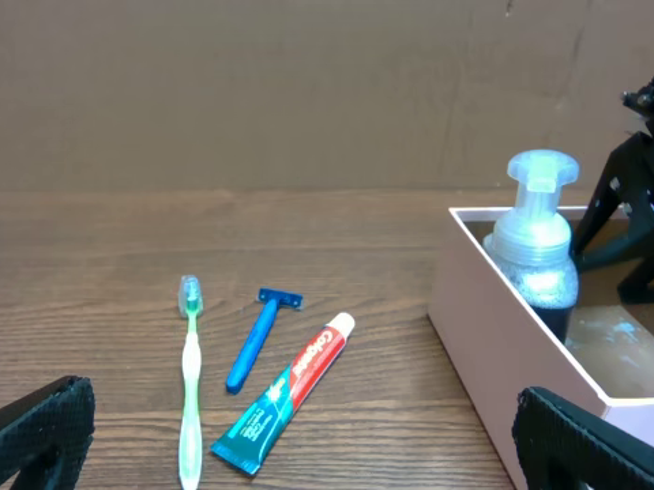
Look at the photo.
Operator: Which way is the toothbrush from the fingertips, left or right, and how far? Use cm. Answer in a sentence.
Robot: The left/right displacement of the toothbrush relative to the tool tip is 9.3 centimeters left.
Operator: From the wrist camera, does the box located at (642, 366) show up left or right of the gripper? Answer in a sentence.
Robot: Relative to my fingers, the box located at (642, 366) is on my right.
Operator: find the forward offset of the toothbrush from the fingertips along the gripper's axis
Use cm. Answer in a sentence.
Robot: Along the tool axis, the toothbrush sits beyond the tool tip by 24.2 centimeters.
Operator: How far in front of the tool tip does the box located at (642, 366) sit along the approach axis, ignoring sideways offset? Use cm. Answer in a sentence.
Robot: The forward offset of the box located at (642, 366) from the gripper's fingertips along the gripper's axis is 19.1 centimeters.
